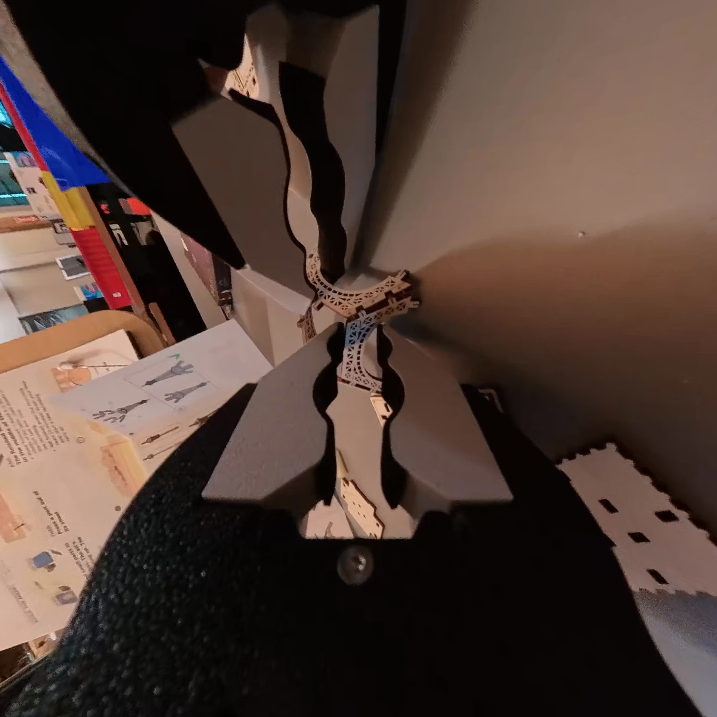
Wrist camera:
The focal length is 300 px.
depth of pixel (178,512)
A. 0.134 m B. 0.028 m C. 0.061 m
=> C
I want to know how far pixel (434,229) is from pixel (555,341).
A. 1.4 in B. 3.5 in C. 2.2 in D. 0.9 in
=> C
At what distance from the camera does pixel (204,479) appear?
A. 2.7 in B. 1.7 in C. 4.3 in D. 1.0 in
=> A
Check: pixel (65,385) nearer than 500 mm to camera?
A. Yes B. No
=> A
